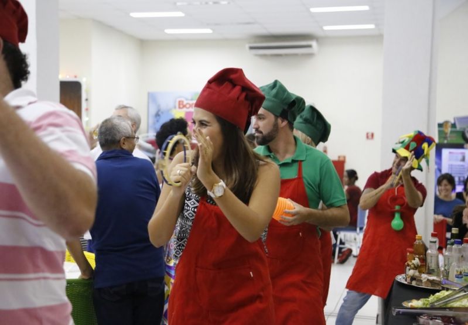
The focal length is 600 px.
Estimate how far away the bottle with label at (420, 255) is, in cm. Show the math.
Endpoints: (417, 234), (424, 272)
Real size: about 24.4 cm
Size in the image = sqrt((424 - 417)^2 + (272 - 234)^2) = 39 px
Distance = focal length * real size / size in the image = 600 * 24.4 / 39 = 375.4 cm
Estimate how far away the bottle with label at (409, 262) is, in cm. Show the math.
Endpoints: (409, 248), (407, 273)
Real size: about 15.9 cm
Size in the image = sqrt((409 - 407)^2 + (273 - 248)^2) = 25 px
Distance = focal length * real size / size in the image = 600 * 15.9 / 25 = 381.6 cm
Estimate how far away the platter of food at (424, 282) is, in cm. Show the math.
Endpoints: (395, 278), (441, 284)
Real size: about 26.2 cm
Size in the image = sqrt((441 - 395)^2 + (284 - 278)^2) = 46 px
Distance = focal length * real size / size in the image = 600 * 26.2 / 46 = 341.7 cm
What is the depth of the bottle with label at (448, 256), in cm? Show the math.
Endpoints: (450, 239), (445, 278)
Real size: about 23.4 cm
Size in the image = sqrt((450 - 445)^2 + (278 - 239)^2) = 39 px
Distance = focal length * real size / size in the image = 600 * 23.4 / 39 = 360.0 cm
